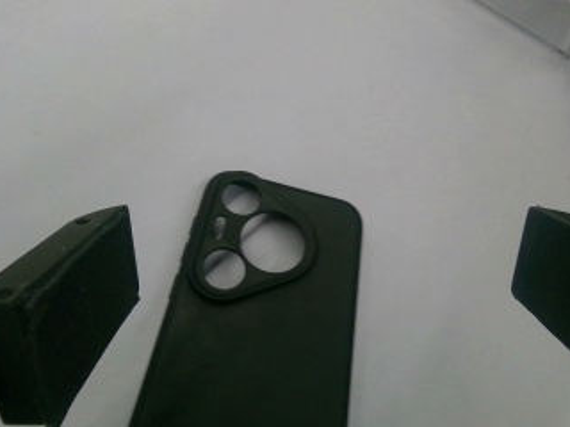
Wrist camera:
Estimate depth: the case at column 262, row 321. Tell me briefly. -> Looks like 0.155 metres.
Compute the norm of the vector from the surface at column 358, row 281 to the case at column 262, row 321. Tell me briefly. -> I'd say 0.049 metres.
What is the depth value of the surface at column 157, row 378? Tell me briefly. -> Estimated at 0.139 metres.
Calculate the distance from the surface at column 157, row 378 to the surface at column 184, row 397. Tell me briefly. -> About 0.012 metres.
Quick sanity check: the surface at column 43, row 114 more than 0.09 metres out from the camera? Yes or no? -> Yes.
depth check: the surface at column 358, row 281 vs the surface at column 275, row 143, which is farther
Tell me briefly. -> The surface at column 275, row 143, it's more distant.
Does the camera see the surface at column 184, row 397 at a greater distance than the surface at column 310, row 287? Yes or no? -> No.
From the camera's point of view, is the surface at column 321, row 369 more than 0.11 metres away? Yes or no? -> Yes.
